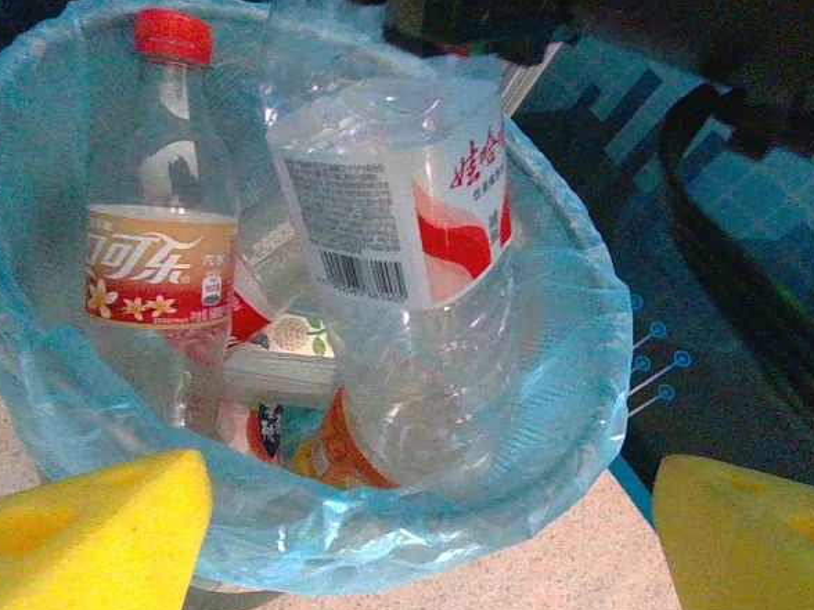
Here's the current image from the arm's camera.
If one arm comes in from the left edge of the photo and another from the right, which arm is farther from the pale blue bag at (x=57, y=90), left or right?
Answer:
Right
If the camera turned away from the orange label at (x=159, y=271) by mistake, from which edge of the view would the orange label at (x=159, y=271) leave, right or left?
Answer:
Left
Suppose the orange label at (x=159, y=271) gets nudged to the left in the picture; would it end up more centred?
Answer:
No
